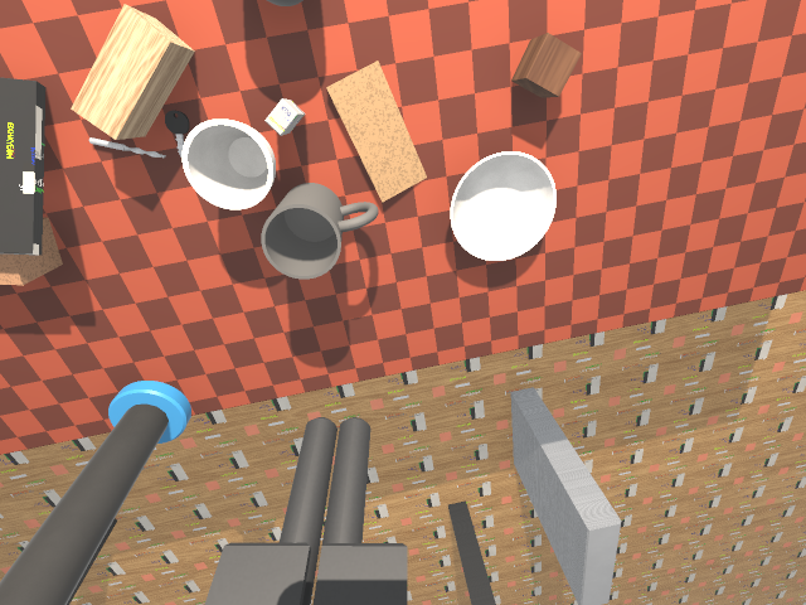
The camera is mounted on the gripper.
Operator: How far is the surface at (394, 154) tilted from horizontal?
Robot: 11°
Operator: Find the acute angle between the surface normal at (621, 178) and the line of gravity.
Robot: 0°
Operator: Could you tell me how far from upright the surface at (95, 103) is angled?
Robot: 90°
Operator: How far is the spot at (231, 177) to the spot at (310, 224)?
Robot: 9 centimetres
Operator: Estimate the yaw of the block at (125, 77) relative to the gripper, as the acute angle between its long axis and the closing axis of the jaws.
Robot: 49°
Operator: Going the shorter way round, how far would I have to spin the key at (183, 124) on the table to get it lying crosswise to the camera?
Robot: 88°
